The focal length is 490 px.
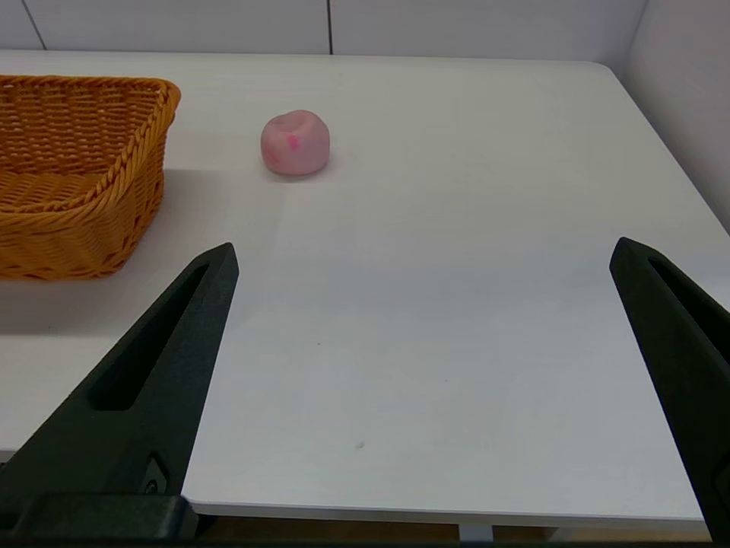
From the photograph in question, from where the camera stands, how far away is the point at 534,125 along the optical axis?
529 mm

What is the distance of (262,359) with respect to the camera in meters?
0.309

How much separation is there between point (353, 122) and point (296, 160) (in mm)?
125

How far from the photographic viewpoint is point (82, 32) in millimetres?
679

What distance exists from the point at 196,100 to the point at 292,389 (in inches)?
16.95

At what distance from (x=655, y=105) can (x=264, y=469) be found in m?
0.612

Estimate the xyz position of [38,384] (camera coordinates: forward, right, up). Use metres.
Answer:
(0.299, -0.197, -0.067)

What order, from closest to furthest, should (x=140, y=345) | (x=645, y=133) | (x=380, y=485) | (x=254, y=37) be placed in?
(x=140, y=345)
(x=380, y=485)
(x=645, y=133)
(x=254, y=37)

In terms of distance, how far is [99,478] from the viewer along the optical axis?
0.215 ft

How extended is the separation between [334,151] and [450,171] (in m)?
0.120

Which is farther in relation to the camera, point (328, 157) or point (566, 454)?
point (328, 157)

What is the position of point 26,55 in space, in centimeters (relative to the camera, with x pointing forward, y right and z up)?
(68.7, -46.7, 30.1)

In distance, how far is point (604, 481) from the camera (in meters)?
0.248

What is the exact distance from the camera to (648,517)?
0.234 m

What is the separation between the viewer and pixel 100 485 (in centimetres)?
6.5

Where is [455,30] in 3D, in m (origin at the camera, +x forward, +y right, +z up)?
(0.653, 0.121, 0.326)

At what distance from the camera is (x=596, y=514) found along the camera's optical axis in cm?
23.5

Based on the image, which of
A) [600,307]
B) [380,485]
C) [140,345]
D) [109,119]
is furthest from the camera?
[109,119]

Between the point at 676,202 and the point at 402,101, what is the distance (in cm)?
31.0

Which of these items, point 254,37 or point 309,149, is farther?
point 254,37

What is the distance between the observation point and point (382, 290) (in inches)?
13.85

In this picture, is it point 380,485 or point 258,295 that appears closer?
point 380,485

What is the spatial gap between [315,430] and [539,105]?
1.538ft
